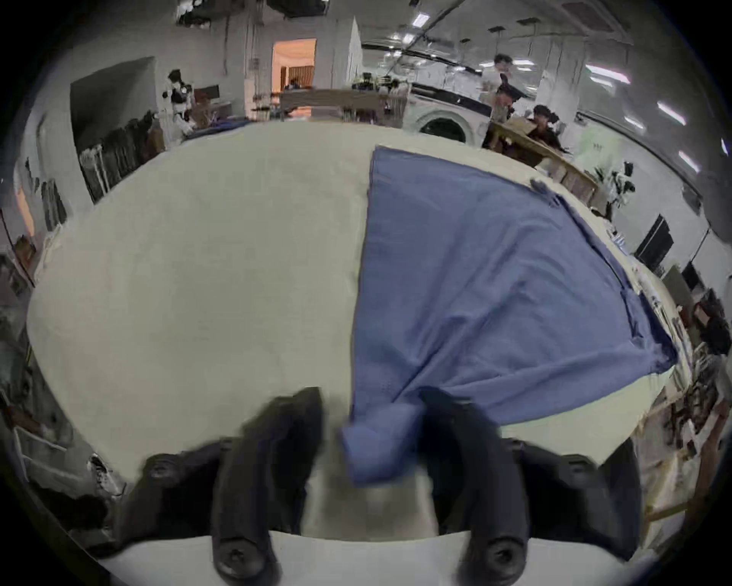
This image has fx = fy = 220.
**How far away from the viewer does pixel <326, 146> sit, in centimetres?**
39.1 centimetres.

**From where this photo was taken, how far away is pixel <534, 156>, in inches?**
62.0 inches.

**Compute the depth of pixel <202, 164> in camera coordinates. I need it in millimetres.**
315 millimetres.

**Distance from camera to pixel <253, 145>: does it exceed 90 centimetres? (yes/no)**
No.

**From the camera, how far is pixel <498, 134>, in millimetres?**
1099 millimetres.

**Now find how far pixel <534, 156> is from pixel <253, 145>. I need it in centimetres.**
265.7 centimetres.

